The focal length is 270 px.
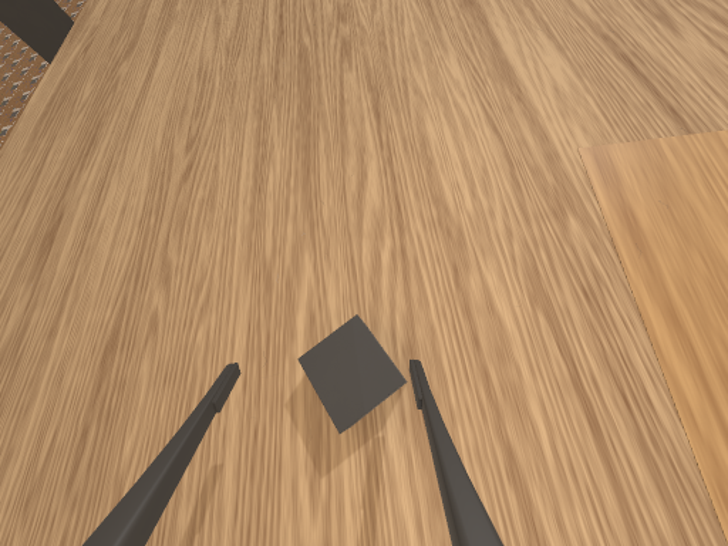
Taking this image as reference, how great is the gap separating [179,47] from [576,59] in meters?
0.482

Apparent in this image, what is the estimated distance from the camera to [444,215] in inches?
8.09

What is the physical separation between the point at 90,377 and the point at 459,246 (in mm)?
296

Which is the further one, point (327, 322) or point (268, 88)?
point (268, 88)

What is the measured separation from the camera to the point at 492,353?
6.47 inches

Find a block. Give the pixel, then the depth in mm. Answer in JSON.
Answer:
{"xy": [350, 373], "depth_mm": 150}

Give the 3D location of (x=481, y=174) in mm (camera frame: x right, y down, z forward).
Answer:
(92, -77, 213)

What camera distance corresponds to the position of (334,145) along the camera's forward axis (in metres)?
0.254

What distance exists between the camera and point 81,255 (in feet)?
0.854

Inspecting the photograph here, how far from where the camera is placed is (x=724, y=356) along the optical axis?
143 millimetres

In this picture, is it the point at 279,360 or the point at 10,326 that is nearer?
the point at 279,360

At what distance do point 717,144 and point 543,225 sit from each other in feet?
0.429

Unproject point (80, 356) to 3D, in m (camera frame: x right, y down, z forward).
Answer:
(-0.227, 0.067, 0.218)

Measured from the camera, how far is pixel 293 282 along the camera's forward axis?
8.17 inches

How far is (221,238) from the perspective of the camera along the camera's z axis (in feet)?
0.777

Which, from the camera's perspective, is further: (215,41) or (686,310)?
(215,41)

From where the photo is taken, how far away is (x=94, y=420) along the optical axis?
7.67 inches

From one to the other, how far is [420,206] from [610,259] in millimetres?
127
